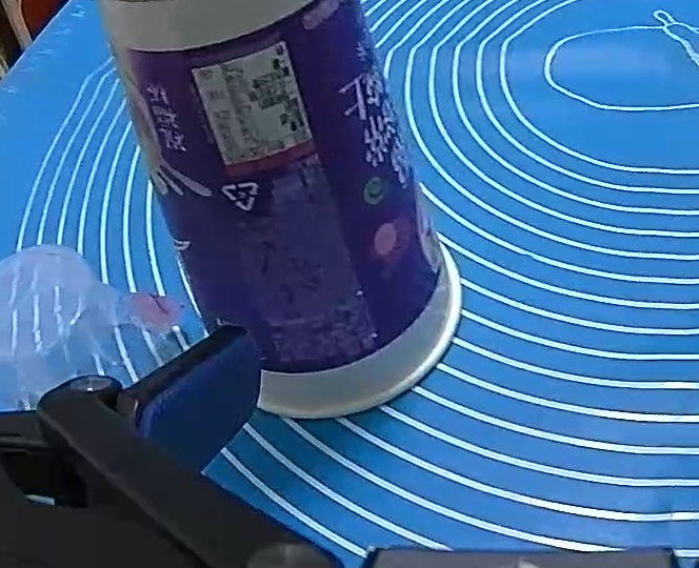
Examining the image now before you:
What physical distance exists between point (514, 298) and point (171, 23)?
0.437 ft

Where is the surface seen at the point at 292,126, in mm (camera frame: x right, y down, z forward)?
(-12, -32, 159)

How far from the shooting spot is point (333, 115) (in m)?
0.163

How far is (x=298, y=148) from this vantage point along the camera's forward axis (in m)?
0.163

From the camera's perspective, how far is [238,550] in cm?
6.9

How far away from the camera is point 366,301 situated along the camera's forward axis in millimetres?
196

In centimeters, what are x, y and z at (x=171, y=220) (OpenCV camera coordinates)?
(-4.3, -1.4, 18.7)

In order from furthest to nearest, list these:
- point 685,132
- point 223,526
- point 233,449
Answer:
point 685,132 → point 233,449 → point 223,526

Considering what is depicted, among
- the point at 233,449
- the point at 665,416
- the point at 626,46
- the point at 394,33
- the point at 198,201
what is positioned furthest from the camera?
the point at 394,33

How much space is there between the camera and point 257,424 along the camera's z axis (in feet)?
0.727

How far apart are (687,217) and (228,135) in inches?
6.06

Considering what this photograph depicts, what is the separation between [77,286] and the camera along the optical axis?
20.4 cm

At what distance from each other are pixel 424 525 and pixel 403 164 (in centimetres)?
9.0

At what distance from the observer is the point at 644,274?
22.5cm

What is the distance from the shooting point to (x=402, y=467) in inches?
7.99

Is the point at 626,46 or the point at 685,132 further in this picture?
the point at 626,46

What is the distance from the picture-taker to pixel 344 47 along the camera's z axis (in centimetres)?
16.0

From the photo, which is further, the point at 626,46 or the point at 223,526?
the point at 626,46

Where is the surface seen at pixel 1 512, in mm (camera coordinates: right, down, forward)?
(-35, 23, 71)

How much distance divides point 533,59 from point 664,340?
0.489ft

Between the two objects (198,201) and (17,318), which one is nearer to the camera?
(198,201)

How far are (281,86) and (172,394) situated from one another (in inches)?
2.68

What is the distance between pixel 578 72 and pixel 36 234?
229mm
